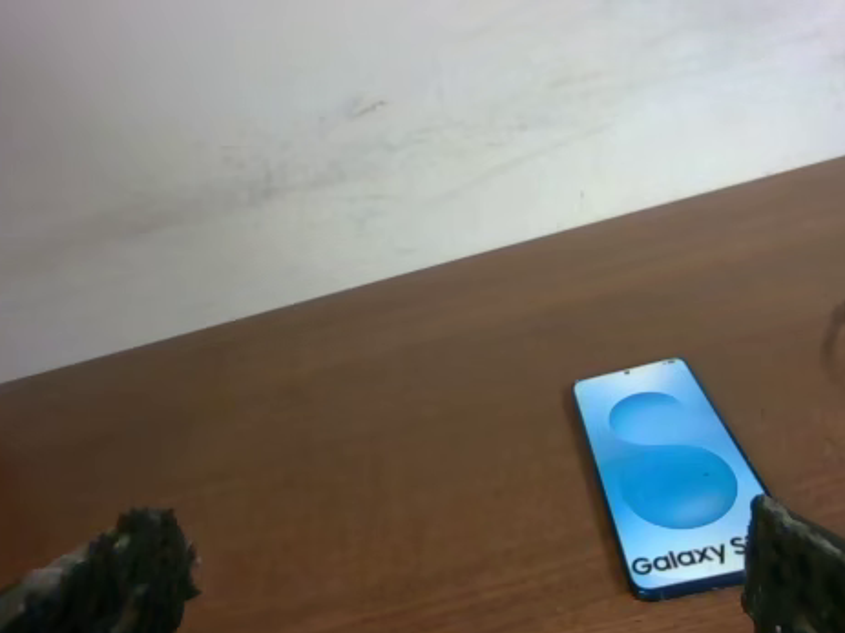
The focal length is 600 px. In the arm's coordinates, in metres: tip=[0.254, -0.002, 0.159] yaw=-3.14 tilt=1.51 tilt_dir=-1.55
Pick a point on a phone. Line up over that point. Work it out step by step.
Phone: pixel (681, 486)
Going straight down, the gripper lands: below the image
Offset right in the image ≈ 0.069 m
Offset up in the image ≈ 0.154 m
Image right, in the arm's axes = (cos(yaw), sin(yaw)) = (cos(-3.14), sin(-3.14)) = (-1.000, -0.002)
Image up, in the arm's axes = (-sin(yaw), cos(yaw)) = (0.002, -1.000)
Move = offset right × image right + offset up × image up = 0.069 × (-1.000, -0.002) + 0.154 × (0.002, -1.000) = (-0.069, -0.154) m
Goal = tip + move = (0.254, -0.002) + (-0.069, -0.154) = (0.185, -0.156) m
Distance to move = √((-0.069)² + (-0.154)²) = 0.169 m
Lined up already (within 0.02 m)? 0.169 ≥ 0.02, so no
